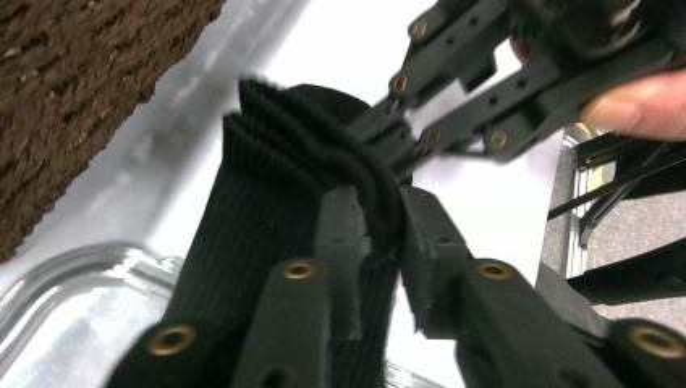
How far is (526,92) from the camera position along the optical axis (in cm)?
11.5

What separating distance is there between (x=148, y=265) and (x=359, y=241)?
97 mm

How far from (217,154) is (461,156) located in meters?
0.104

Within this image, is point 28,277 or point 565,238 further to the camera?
point 565,238

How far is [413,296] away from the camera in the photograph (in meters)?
0.081

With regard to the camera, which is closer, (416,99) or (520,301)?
(520,301)

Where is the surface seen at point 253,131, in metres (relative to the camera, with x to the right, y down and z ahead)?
(-0.033, -0.023, 0.130)

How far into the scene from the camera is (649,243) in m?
1.249

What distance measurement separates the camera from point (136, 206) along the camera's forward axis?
138mm

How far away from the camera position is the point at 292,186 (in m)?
0.120

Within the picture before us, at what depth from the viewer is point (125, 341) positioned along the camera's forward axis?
0.124 metres

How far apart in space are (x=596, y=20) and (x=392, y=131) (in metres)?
0.068

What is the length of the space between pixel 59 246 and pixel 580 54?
184mm

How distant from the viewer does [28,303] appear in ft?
0.383

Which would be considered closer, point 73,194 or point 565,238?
point 73,194

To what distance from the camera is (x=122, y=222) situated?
135mm

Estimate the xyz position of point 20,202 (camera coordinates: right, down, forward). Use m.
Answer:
(-0.102, 0.003, 0.110)

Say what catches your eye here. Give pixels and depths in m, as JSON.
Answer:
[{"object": "sock", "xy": [266, 186], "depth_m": 0.124}]
